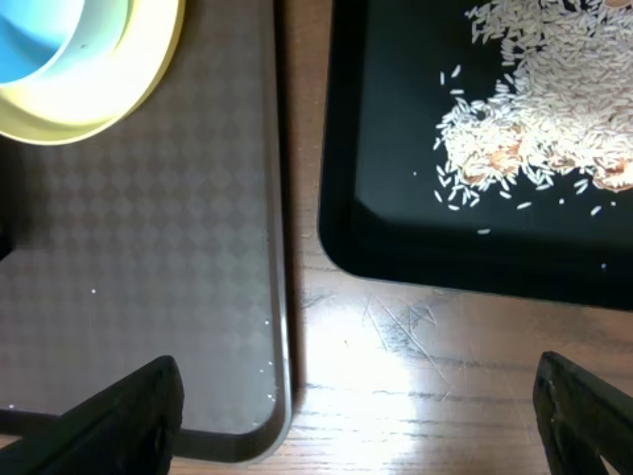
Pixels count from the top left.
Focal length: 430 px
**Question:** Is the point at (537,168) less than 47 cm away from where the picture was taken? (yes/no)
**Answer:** yes

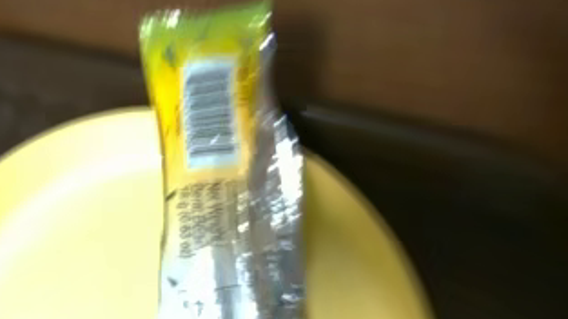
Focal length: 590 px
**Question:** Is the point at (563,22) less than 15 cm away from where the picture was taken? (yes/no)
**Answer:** no

